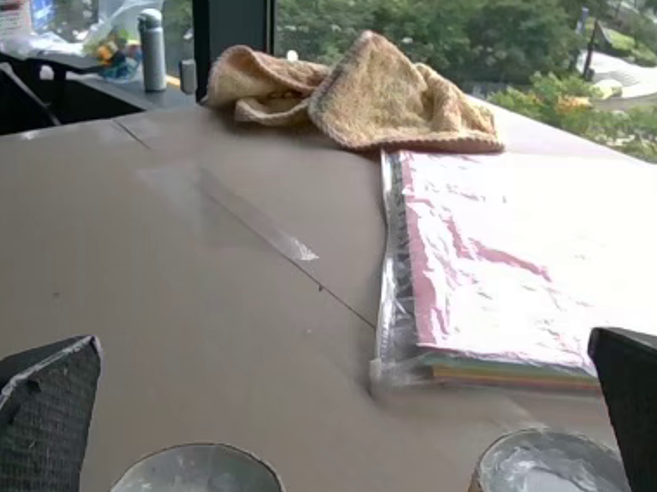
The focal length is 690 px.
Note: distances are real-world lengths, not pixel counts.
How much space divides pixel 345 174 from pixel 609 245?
0.216 m

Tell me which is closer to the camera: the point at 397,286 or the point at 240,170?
the point at 397,286

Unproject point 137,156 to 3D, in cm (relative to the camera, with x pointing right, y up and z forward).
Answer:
(-17.1, 8.0, 60.5)

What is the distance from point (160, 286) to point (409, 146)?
292 millimetres

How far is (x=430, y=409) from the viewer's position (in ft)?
1.052

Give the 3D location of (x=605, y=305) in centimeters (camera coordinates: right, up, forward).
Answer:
(15.0, -3.3, 37.8)

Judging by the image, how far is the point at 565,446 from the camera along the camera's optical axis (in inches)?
7.70

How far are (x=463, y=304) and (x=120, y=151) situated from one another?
379 mm

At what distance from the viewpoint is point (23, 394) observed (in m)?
0.074

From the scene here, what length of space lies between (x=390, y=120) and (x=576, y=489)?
1.692 ft

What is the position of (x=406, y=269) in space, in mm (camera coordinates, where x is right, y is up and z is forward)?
(45, -14, 407)

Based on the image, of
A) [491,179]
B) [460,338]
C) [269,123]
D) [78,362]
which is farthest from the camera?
[269,123]

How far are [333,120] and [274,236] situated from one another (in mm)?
201

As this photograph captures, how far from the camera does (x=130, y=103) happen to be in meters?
0.939

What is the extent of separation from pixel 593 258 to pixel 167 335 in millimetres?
260

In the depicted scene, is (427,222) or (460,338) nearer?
(460,338)

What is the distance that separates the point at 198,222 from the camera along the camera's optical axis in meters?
0.479

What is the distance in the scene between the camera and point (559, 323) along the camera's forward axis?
0.362 m

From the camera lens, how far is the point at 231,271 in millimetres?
423

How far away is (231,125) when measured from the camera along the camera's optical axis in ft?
2.243

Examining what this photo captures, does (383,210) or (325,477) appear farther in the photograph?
(383,210)

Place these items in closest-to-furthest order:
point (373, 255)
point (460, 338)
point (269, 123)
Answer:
point (460, 338) → point (373, 255) → point (269, 123)

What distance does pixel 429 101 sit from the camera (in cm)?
68.2
